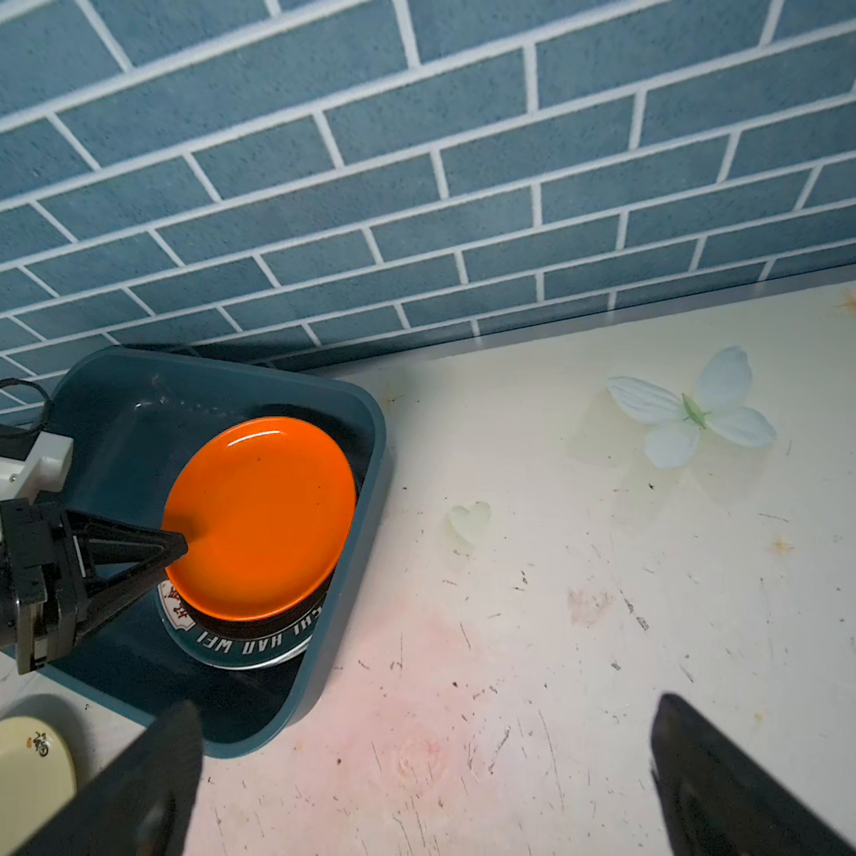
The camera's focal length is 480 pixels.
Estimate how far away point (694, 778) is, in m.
0.08
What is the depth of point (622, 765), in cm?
29.6
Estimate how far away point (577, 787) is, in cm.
29.7
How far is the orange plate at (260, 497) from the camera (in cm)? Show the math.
Actual size ≈ 14.7 cm
Edge pixels: (259, 419), (259, 618)
Size in the image = 618 − 419 = 199 px
Depth = focal length × actual size ÷ size in the image = 480 × 14.7 ÷ 199 = 35.5 cm
